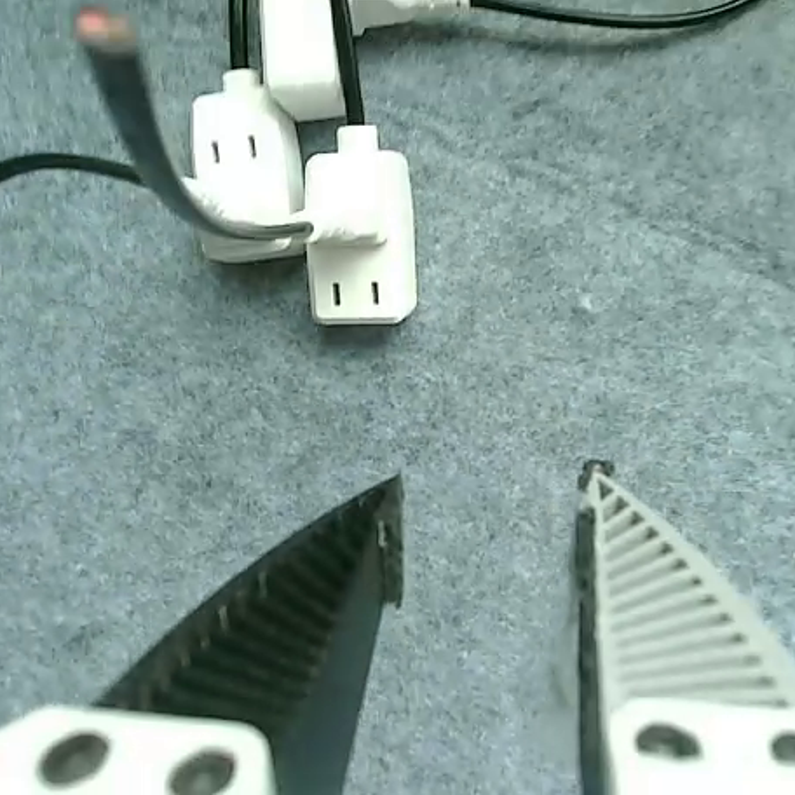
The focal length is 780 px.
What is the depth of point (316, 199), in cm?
22.5
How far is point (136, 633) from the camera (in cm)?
28.2
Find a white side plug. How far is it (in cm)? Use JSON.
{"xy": [360, 185], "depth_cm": 22.4}
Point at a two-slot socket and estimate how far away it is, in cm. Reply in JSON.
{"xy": [335, 288], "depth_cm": 23.7}
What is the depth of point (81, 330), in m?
0.28
